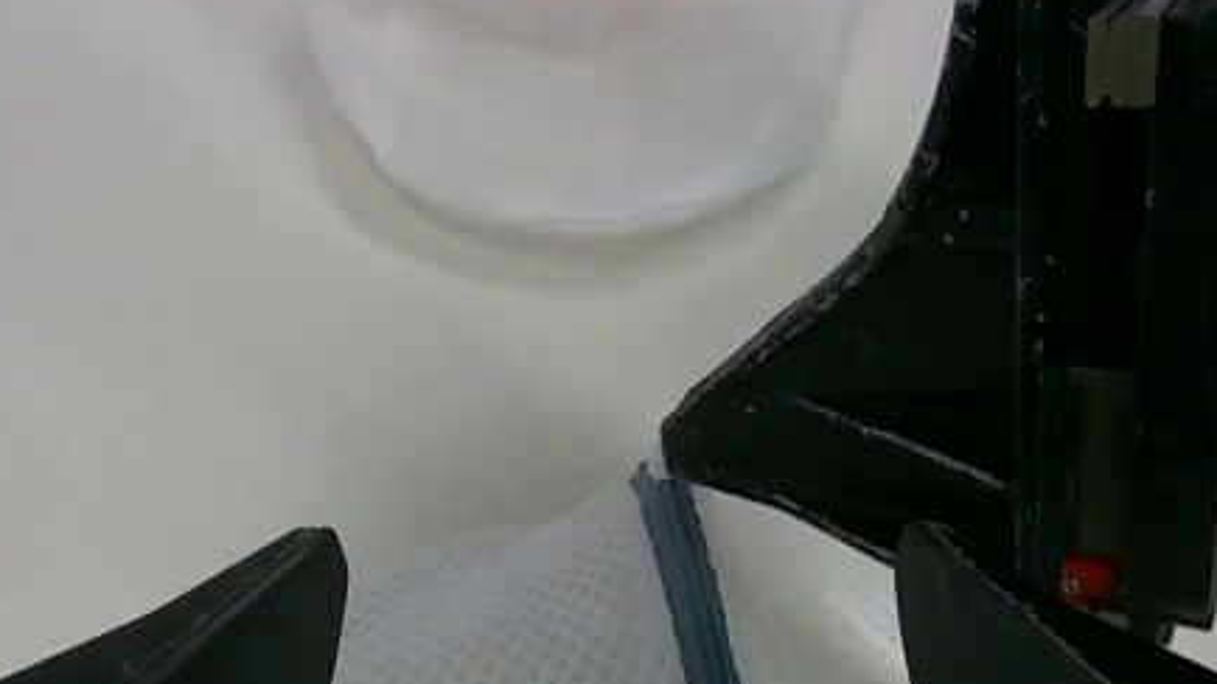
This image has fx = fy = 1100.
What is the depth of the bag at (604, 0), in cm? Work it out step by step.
Real size ~ 20.1 cm
Edge pixels: (298, 0), (856, 0)
Size in pixels = 856 - 298 = 558 px
Distance from the camera = focal length * real size / size in pixels = 1100 * 20.1 / 558 = 39.6 cm
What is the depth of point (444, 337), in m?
0.39
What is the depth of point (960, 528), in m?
0.18
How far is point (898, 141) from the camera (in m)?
0.42
